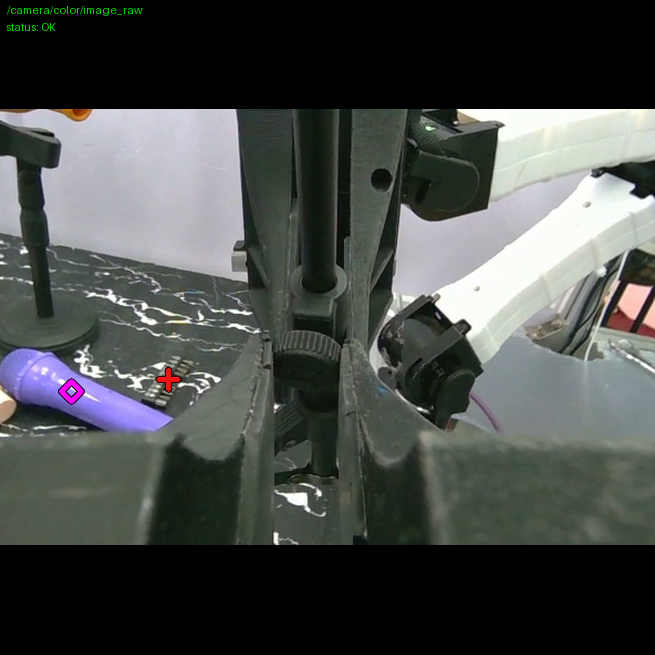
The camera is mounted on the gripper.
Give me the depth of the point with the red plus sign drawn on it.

504 millimeters

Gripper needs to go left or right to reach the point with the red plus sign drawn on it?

Left

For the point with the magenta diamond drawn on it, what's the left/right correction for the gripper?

Left by 219 millimeters

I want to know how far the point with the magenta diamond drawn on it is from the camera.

429 millimeters

